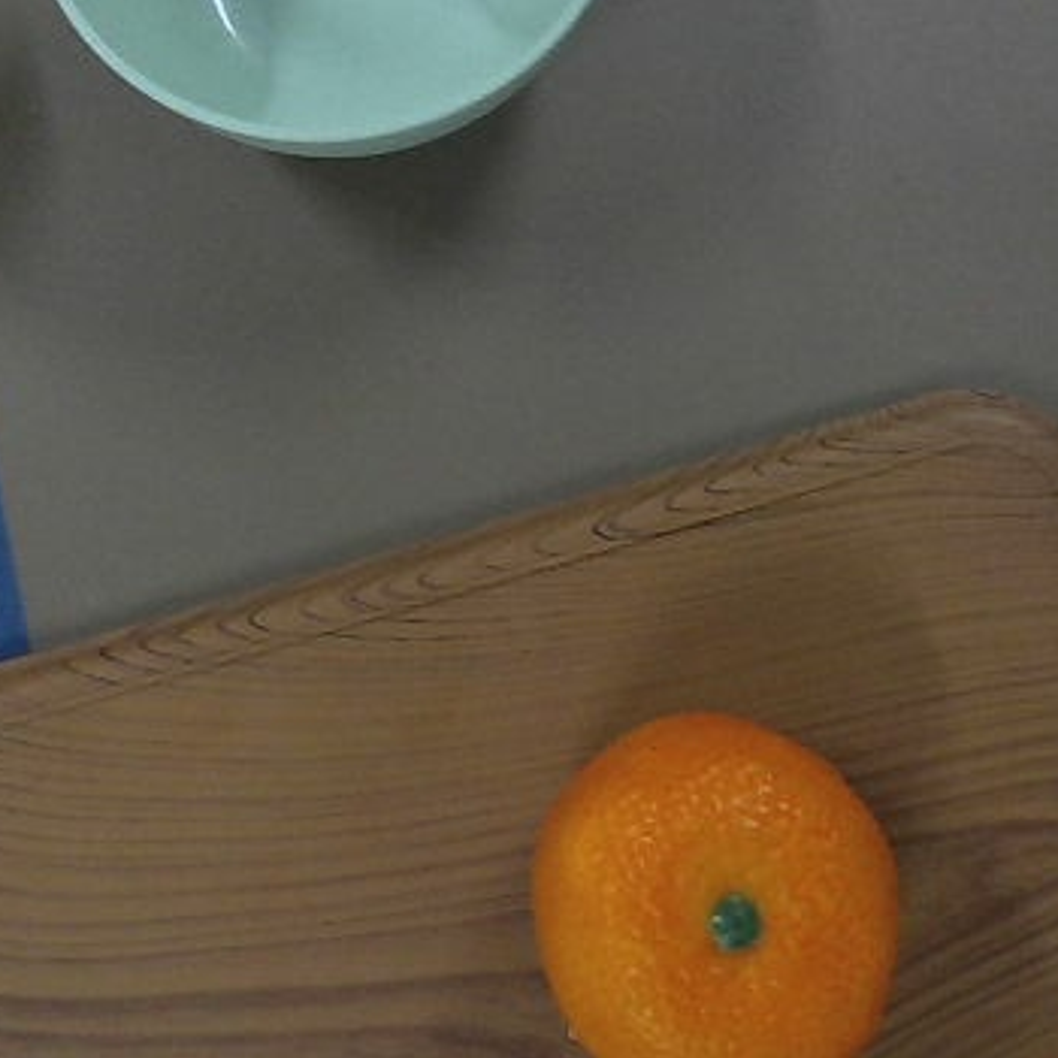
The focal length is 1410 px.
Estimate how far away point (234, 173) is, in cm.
32.6
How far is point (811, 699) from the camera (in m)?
0.289
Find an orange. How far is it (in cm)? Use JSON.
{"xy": [714, 887], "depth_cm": 23.7}
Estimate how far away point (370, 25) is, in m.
0.329
